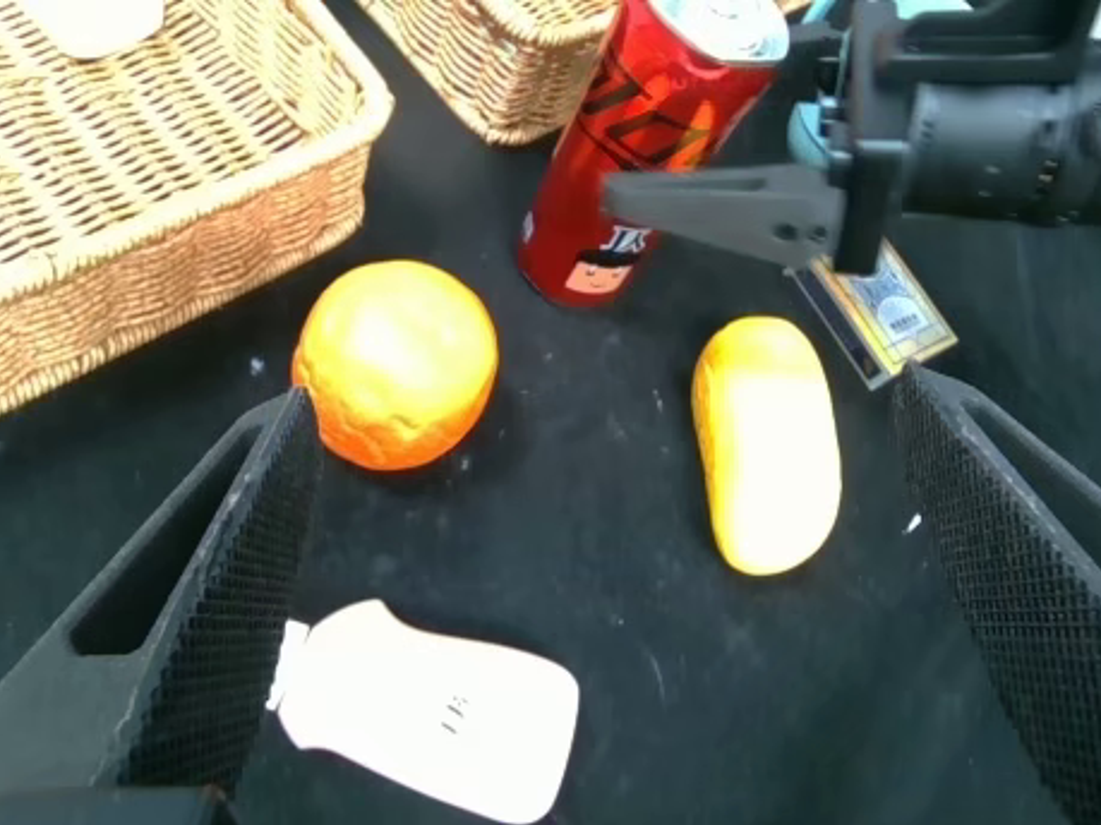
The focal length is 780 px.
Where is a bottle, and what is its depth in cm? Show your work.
Position in the image: (430, 706)
Edges: (398, 782), (449, 635)
Apparent span = √((449 - 398)² + (782 - 635)²) = 156 px
Actual span ≈ 4.8 cm
Depth = focal length × actual span / apparent span = 780 × 4.8 / 156 = 24.0 cm
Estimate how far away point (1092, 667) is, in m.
0.08
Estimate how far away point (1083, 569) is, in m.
0.08
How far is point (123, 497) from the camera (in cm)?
27.0
